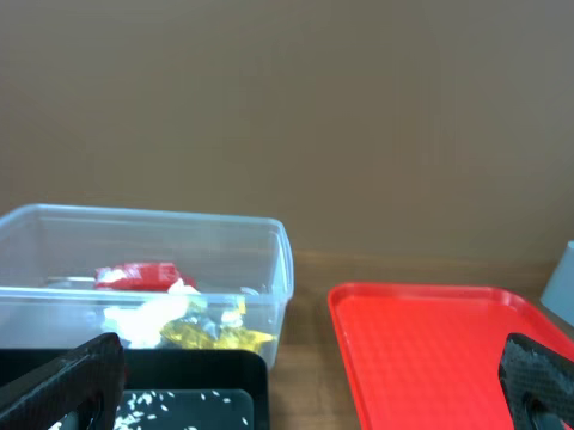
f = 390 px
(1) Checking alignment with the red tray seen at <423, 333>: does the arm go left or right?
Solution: Looks like right.
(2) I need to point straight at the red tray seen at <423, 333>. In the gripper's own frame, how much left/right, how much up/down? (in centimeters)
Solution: Move 13.3 cm right and 27.0 cm down.
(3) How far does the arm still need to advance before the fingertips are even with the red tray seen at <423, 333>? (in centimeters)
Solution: 29.7 cm forward.
